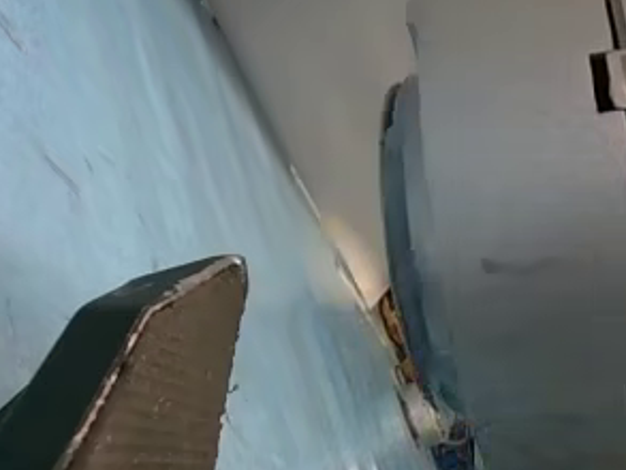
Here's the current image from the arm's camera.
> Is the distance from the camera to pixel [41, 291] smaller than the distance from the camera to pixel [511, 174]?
No.
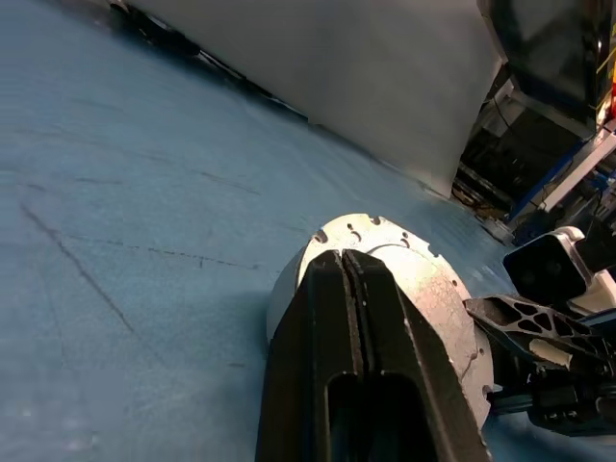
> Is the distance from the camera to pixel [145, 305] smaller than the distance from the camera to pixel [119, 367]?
No.
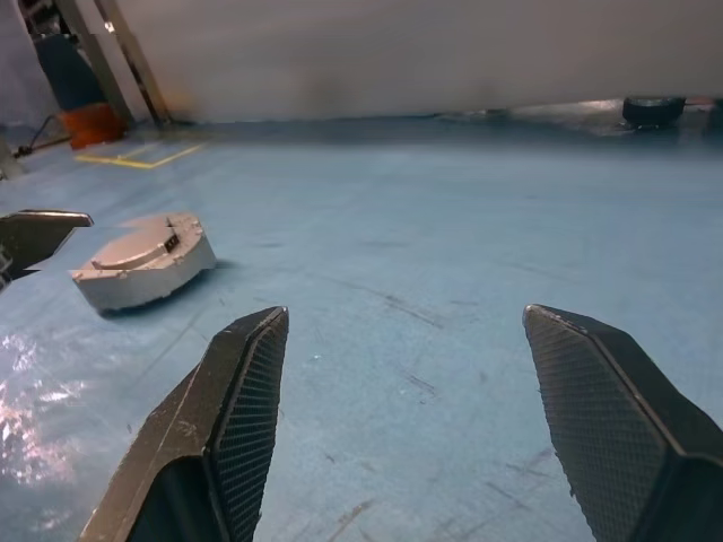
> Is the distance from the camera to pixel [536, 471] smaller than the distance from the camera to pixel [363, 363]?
Yes.
